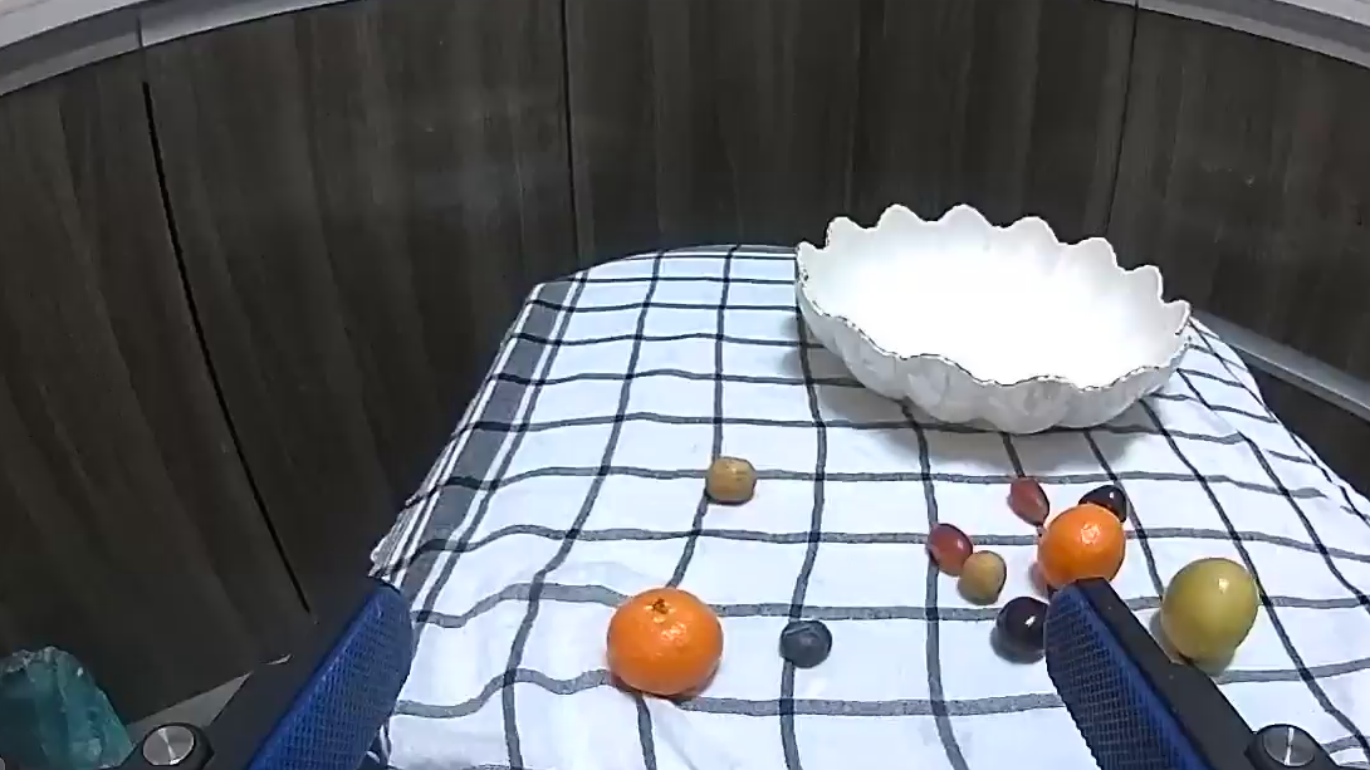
the mandarin located at [665, 641] observed depth	291 mm
required jaw opening for the mandarin located at [665, 641]	47 mm
